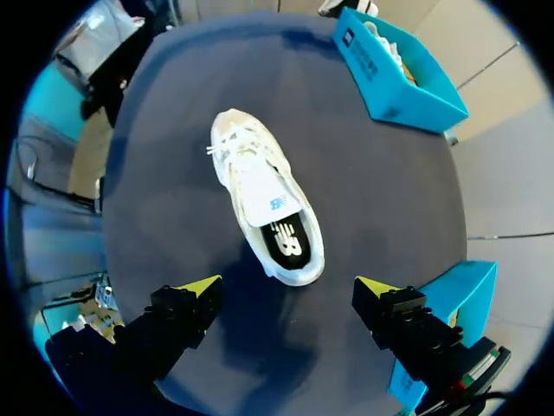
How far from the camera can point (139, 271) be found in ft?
0.828

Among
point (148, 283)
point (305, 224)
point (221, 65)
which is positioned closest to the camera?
point (305, 224)

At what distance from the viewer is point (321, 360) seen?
11.08 inches

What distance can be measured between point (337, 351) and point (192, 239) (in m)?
0.356

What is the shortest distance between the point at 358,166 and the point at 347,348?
37.7 cm

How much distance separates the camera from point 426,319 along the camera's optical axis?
0.168 ft

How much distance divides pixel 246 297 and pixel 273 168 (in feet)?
0.701

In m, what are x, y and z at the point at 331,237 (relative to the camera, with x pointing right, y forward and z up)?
(0.074, 0.309, -0.043)

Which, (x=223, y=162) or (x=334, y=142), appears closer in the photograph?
(x=223, y=162)

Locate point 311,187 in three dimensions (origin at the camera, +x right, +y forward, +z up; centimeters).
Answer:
(3.8, 31.3, 4.4)

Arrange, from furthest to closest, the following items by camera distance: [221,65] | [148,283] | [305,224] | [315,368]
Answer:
[221,65] > [315,368] > [148,283] > [305,224]

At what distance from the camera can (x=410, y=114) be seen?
312 mm

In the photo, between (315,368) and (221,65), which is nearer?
(315,368)

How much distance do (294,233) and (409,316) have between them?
0.523 ft

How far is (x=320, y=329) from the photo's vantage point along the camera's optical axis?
0.289 meters

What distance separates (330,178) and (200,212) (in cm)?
23.5

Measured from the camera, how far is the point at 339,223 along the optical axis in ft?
1.029

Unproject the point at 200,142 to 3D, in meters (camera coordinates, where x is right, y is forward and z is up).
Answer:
(-0.166, 0.295, 0.132)

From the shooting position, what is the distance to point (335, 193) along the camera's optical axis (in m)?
0.318

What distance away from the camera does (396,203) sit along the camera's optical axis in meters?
0.336

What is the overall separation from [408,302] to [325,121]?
1.153ft

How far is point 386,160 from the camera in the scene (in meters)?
0.343

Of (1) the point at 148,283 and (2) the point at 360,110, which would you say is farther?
(2) the point at 360,110
